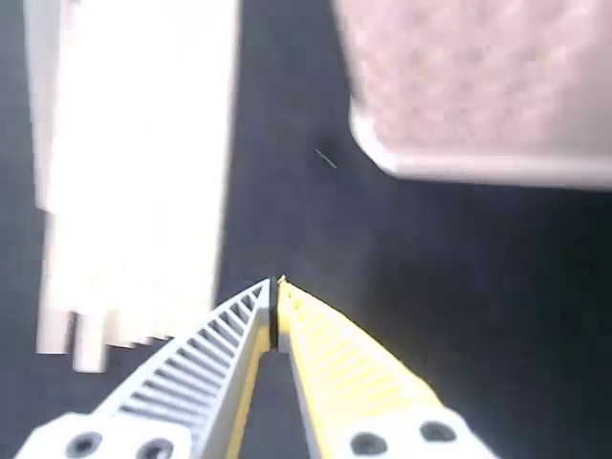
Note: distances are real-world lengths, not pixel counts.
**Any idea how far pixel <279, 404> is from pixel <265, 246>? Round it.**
approx. 8 cm

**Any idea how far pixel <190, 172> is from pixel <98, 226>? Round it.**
approx. 6 cm

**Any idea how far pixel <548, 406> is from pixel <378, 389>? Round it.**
approx. 12 cm

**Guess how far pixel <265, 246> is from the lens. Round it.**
approx. 22 cm

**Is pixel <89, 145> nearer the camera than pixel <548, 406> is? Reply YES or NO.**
NO

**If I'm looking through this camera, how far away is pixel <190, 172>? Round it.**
approx. 25 cm

